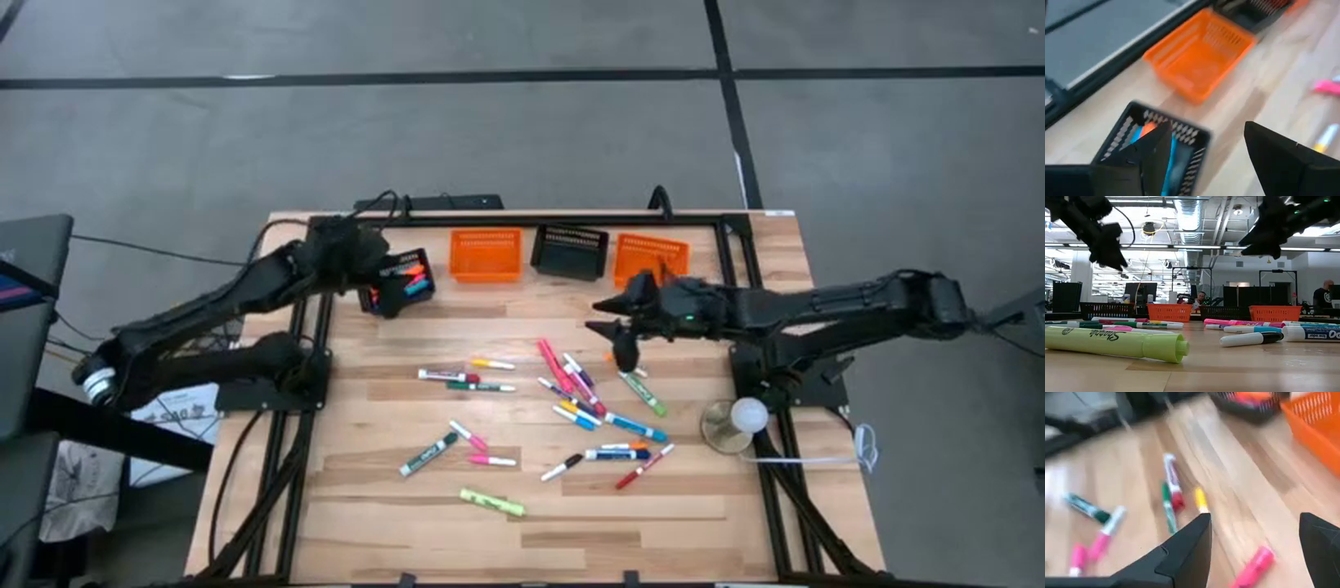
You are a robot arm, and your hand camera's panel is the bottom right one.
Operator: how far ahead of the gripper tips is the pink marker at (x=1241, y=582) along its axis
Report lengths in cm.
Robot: 12 cm
